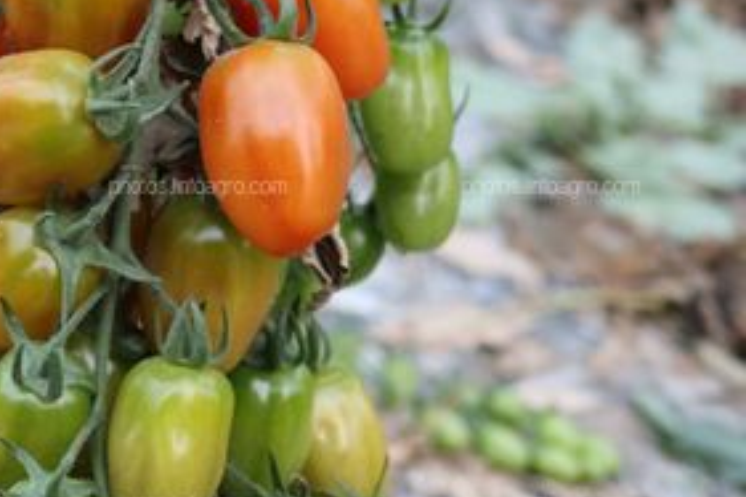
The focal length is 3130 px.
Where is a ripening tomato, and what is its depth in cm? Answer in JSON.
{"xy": [274, 144], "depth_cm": 62.1}
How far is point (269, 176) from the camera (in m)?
0.622
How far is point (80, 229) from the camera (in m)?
0.622
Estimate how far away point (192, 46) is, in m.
0.655
